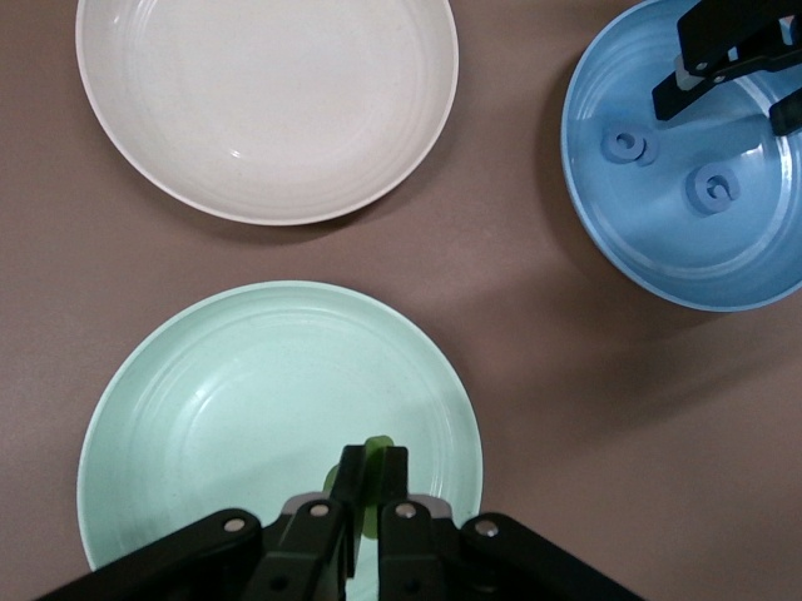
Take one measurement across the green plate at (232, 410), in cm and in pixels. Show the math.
Physical size ≈ 18.5 cm
Edges: (86, 436), (463, 391)
Size in the image = √((463 − 86)² + (436 − 391)²) = 380 px
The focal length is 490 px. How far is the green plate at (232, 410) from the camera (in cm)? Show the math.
Depth = focal length × physical size ÷ size in the image = 490 × 18.5 ÷ 380 = 23.9 cm
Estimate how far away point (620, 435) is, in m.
0.296
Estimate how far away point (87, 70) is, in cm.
24.3
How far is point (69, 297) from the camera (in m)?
0.256
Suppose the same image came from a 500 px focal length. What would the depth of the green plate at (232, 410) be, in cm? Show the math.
Depth = focal length × physical size ÷ size in the image = 500 × 18.5 ÷ 380 = 24.3 cm
